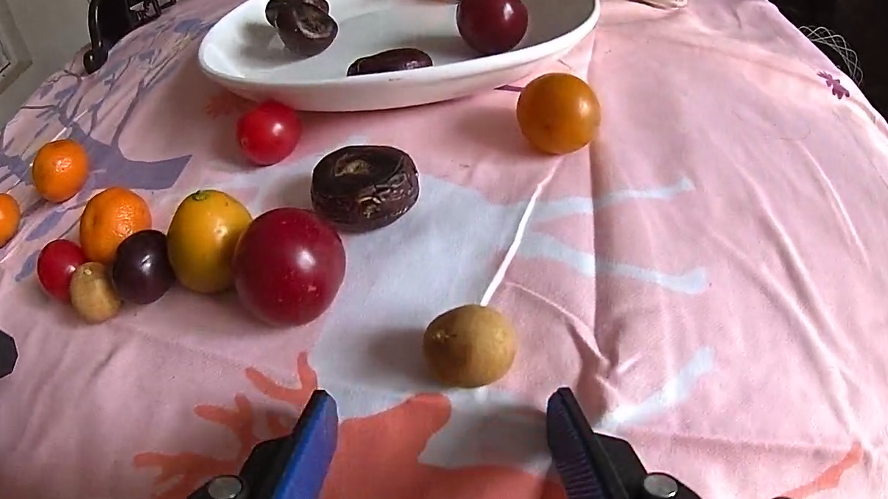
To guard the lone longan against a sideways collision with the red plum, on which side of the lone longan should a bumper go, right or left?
left

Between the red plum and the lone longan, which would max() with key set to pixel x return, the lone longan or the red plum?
the lone longan

